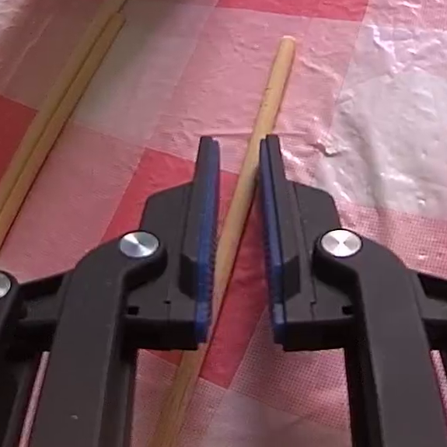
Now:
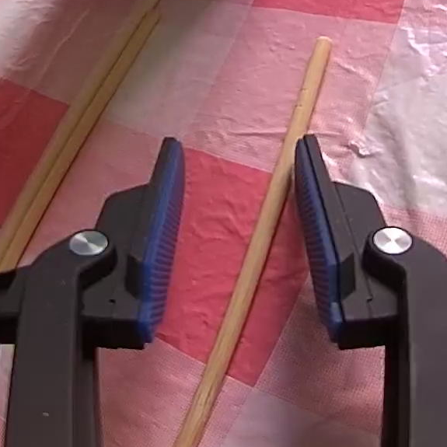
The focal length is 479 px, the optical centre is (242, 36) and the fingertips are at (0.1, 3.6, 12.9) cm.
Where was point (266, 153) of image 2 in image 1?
[232, 154]
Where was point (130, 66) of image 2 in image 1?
[96, 69]
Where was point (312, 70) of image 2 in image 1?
[276, 69]
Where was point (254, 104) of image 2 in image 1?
[219, 105]
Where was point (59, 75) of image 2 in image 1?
[26, 79]
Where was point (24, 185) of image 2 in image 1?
out of view
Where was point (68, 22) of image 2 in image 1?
[34, 27]
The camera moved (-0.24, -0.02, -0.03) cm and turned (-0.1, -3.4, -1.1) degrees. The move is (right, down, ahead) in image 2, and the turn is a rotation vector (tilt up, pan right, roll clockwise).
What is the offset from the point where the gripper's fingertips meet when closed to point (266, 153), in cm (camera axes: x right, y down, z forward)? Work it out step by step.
Match in image 1: (232, 154)
Lens distortion: small
Corrected for the turn = (232, 154) rotated by (0.1, 3.4, 1.1) degrees = (258, 153)
Parallax in x = 258 − 266 = -8 px, too small to triangulate
Depth by eye ≈ 13.6 cm
Right of the camera = (x − centre x) × depth ÷ focal length = (266 − 242) × 13.6 ÷ 479 = 0.7 cm
Down from the camera = (y − centre y) × depth ÷ focal length = (153 − 36) × 13.6 ÷ 479 = 3.3 cm
From the fingertips = (right, down, depth) − fingertips = (0.7, 3.3, 13.6) − (0.1, 3.6, 12.9) = (0.6, -0.3, 0.7) cm
Between the fingers? maybe
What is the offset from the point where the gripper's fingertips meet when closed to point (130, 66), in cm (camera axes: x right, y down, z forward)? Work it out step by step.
Match in image 1: (96, 69)
Lens distortion: small
Corrected for the turn = (96, 69) rotated by (0.1, 3.4, 1.1) degrees = (126, 65)
Parallax in x = 126 − 130 = -4 px, too small to triangulate
Depth by eye ≈ 17.8 cm
Right of the camera = (x − centre x) × depth ÷ focal length = (130 − 242) × 17.8 ÷ 479 = -4.2 cm
Down from the camera = (y − centre y) × depth ÷ focal length = (66 − 36) × 17.8 ÷ 479 = 1.1 cm
From the fingertips = (right, down, depth) − fingertips = (-4.2, 1.1, 17.8) − (0.1, 3.6, 12.9) = (-4.3, -2.5, 4.9) cm
Between the fingers? no
